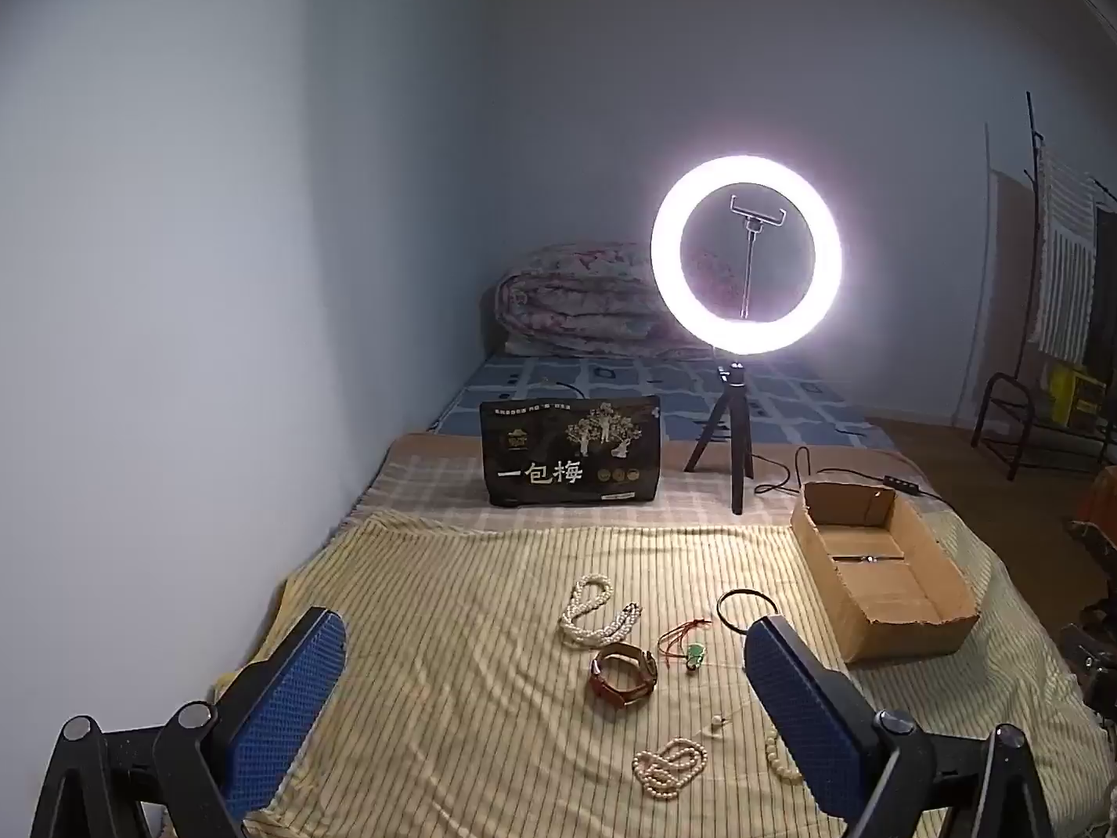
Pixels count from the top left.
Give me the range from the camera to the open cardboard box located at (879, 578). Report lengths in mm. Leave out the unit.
475
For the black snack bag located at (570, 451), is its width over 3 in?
Yes.
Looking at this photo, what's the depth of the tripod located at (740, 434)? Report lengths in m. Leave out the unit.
0.630
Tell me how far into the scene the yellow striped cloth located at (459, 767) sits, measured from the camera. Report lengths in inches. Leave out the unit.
13.0
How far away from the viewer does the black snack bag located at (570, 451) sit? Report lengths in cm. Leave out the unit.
63.5
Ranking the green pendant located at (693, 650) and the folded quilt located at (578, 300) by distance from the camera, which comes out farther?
folded quilt
